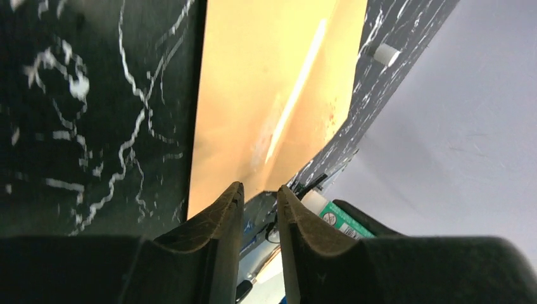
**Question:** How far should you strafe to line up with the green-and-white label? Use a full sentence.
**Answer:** The lateral offset of the green-and-white label from the gripper fingertips is 5.6cm to the right.

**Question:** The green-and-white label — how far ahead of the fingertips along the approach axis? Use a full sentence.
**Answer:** Counting only the direction the gripper points, the green-and-white label is ahead of the jaw tips by 1.8cm.

